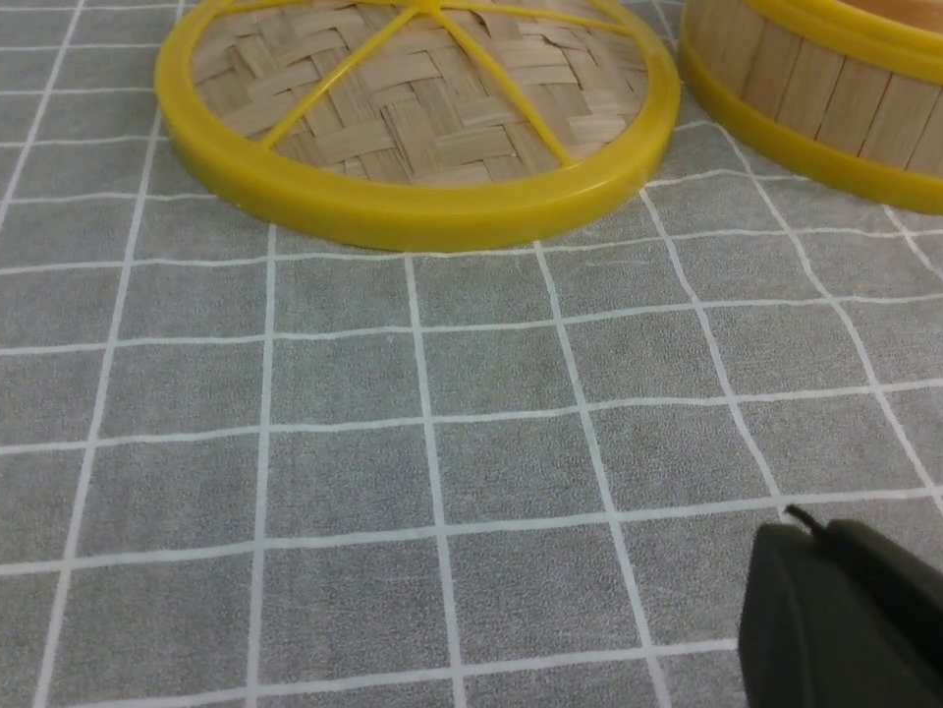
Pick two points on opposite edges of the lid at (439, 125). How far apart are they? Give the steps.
True size ≈ 18.6 cm
Opposite edges: (167, 125), (673, 125)
Size in pixels = 673 - 167 = 506 px
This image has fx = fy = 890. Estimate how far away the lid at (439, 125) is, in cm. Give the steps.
Distance = focal length × true size / size in pixels = 890 × 18.6 / 506 = 32.7 cm
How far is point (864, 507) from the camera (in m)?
0.24
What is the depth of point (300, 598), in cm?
20.8
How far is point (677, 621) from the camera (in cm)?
21.2
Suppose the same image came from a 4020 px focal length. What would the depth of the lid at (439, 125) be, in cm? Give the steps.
Distance = focal length × true size / size in pixels = 4020 × 18.6 / 506 = 147.8 cm
